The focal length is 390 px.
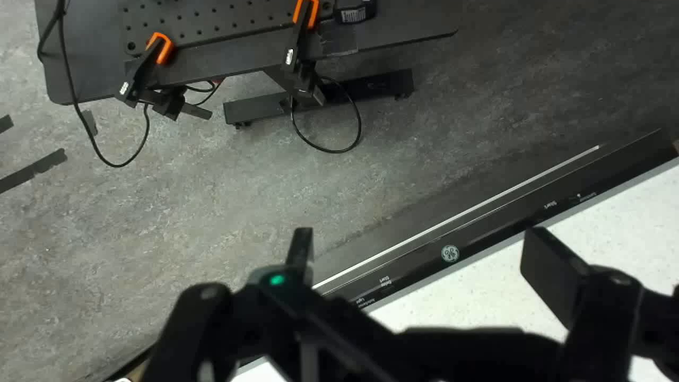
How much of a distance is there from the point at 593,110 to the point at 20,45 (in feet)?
6.345

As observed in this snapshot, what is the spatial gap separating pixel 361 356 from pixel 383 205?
1205mm

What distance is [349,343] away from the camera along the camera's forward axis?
0.274 ft

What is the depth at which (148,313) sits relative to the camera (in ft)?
4.527

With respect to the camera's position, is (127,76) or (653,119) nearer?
(127,76)

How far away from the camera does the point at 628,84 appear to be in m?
1.182

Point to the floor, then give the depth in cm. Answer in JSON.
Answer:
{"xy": [185, 211], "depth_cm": 134.2}

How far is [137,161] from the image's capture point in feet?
4.421

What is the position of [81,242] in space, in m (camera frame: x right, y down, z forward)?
(-0.924, 0.180, 1.386)

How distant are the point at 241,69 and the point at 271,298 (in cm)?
48.6

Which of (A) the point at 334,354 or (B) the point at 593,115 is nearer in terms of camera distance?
(A) the point at 334,354

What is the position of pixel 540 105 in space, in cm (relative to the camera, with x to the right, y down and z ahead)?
(62.0, -26.7, 121.1)

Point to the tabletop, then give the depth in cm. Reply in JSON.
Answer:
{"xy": [477, 297], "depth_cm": 44.4}

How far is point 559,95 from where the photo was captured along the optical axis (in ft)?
3.949

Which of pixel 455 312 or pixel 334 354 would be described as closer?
pixel 334 354

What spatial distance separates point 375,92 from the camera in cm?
121.2

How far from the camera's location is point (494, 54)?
121.8 cm

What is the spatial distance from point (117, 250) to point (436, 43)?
129.1cm

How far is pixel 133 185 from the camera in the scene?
53.32 inches
